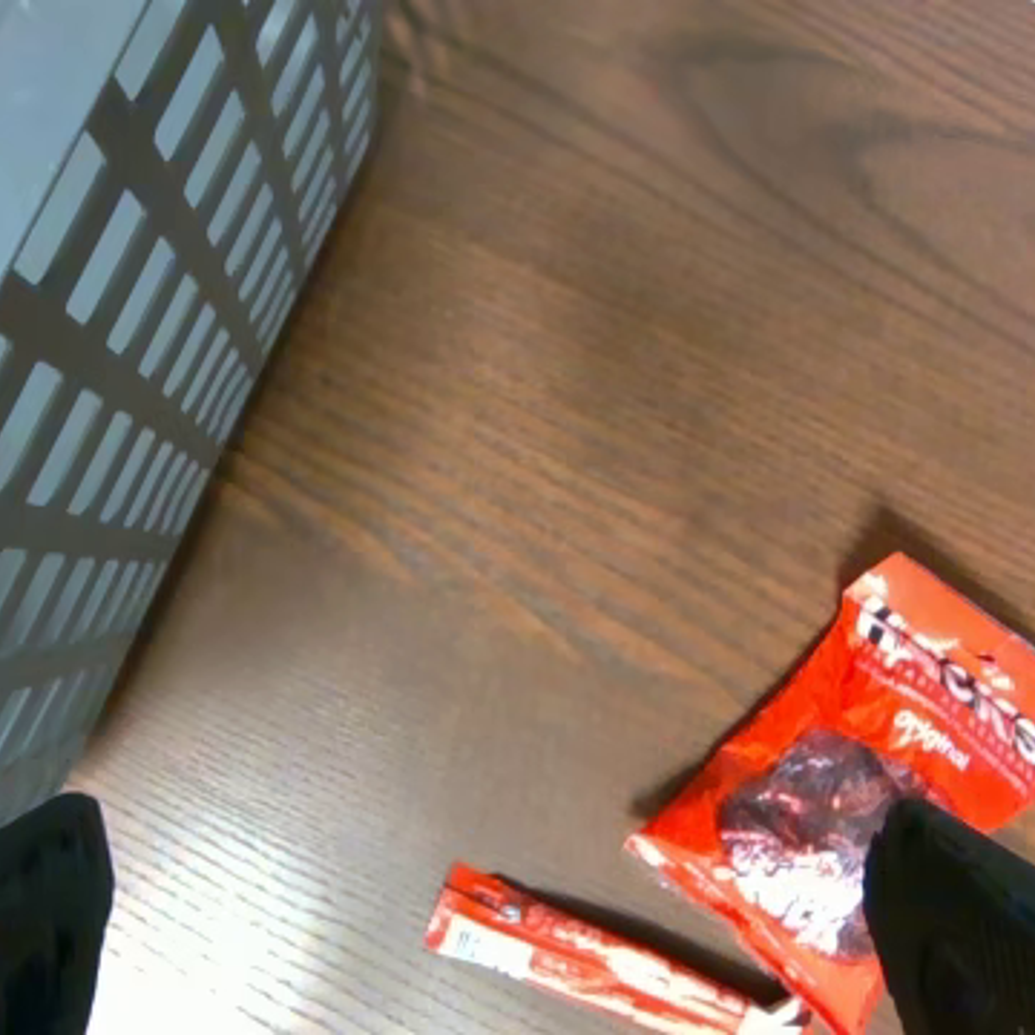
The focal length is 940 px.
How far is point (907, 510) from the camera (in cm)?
38.8
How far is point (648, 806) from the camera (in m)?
0.37
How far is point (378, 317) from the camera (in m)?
0.39
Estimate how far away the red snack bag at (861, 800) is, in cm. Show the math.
Real span ~ 15.5 cm
Opposite edges: (742, 938), (1008, 632)
Span in pixels = sqrt((1008 - 742)**2 + (938 - 632)**2) = 405 px
Depth = focal length * real span / span in pixels = 940 * 15.5 / 405 = 36.0 cm
